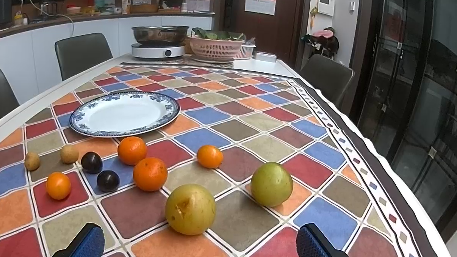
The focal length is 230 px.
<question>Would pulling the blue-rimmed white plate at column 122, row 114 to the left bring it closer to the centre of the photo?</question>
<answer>No.</answer>
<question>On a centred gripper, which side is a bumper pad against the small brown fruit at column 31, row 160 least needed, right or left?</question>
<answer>Right.</answer>
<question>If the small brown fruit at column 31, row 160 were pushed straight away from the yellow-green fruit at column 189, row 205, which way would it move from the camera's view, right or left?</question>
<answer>Left.</answer>
